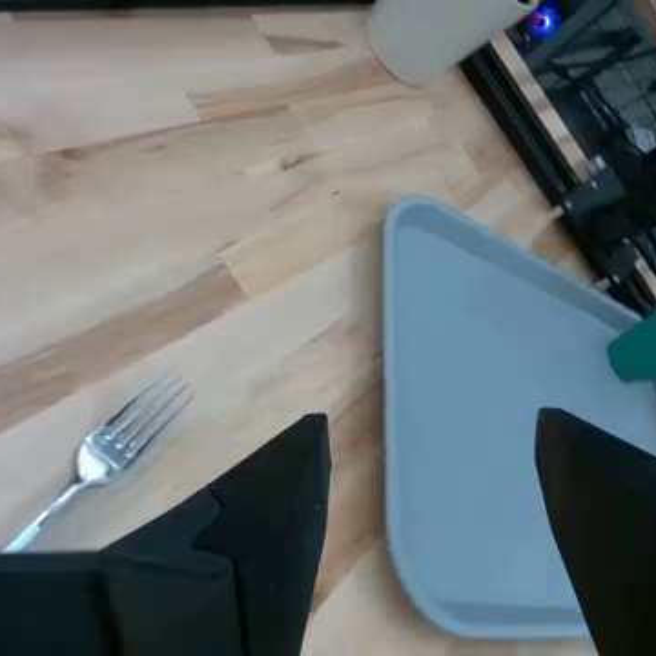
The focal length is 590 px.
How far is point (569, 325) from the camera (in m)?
0.655
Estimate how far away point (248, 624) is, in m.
0.062
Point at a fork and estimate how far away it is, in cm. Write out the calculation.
Location: (110, 449)
Endpoints: (78, 448), (109, 482)
Apparent size = √((109 - 78)² + (482 - 448)²) = 46 px
Physical size ≈ 2.3 cm
Distance from the camera = focal length · physical size / apparent size = 590 · 2.3 / 46 = 29.5 cm
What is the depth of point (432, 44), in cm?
59.9
